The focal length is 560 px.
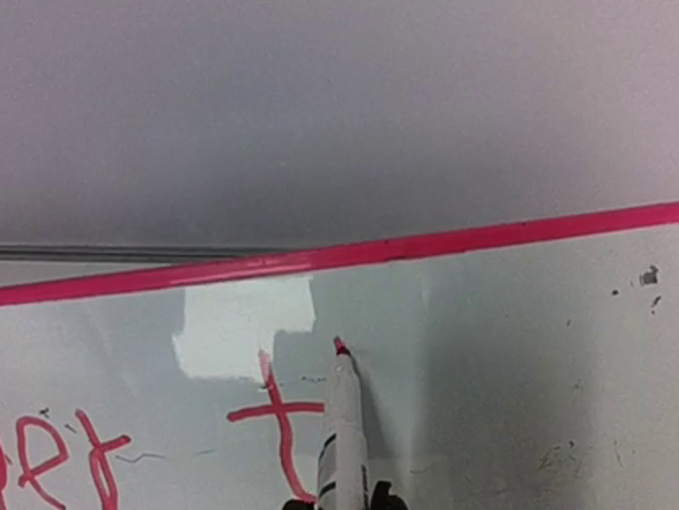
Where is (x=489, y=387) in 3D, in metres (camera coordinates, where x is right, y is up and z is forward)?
(0.040, -0.036, 0.144)

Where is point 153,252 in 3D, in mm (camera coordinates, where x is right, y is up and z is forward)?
(-227, 2, 659)

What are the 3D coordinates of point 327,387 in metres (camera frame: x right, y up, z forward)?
(-0.003, -0.034, 0.142)

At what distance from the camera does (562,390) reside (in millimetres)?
142

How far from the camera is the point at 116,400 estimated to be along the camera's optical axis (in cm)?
15.1

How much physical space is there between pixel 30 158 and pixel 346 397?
2.018ft

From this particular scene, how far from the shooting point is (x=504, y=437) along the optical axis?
0.473ft

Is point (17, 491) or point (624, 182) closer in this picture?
point (17, 491)

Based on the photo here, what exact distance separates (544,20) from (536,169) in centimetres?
14.0

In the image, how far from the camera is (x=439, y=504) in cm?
14.7

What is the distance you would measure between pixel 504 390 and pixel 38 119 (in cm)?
58.8

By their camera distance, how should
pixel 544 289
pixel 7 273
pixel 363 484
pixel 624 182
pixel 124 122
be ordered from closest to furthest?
pixel 363 484, pixel 544 289, pixel 624 182, pixel 124 122, pixel 7 273

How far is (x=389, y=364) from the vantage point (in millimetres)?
145

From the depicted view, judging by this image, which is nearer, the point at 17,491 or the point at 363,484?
the point at 363,484

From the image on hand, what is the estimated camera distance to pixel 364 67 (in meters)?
0.444

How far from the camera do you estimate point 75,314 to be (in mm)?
150

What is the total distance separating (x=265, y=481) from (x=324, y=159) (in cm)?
39.8

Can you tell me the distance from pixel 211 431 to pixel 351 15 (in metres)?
0.358

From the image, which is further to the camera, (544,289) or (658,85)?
(658,85)

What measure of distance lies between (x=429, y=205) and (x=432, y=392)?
1.300 ft

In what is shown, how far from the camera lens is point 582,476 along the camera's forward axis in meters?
0.143

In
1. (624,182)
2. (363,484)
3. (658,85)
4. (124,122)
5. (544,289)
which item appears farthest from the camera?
(124,122)

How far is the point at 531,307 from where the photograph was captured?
0.141m
